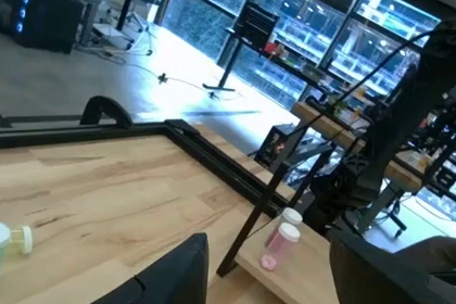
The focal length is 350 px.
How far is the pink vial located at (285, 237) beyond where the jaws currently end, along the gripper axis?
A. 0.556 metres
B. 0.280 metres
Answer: B
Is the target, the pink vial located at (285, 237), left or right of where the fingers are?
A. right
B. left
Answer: A
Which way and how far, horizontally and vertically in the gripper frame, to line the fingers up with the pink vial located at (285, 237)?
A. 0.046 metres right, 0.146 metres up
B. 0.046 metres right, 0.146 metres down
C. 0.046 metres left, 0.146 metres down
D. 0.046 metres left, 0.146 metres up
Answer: B
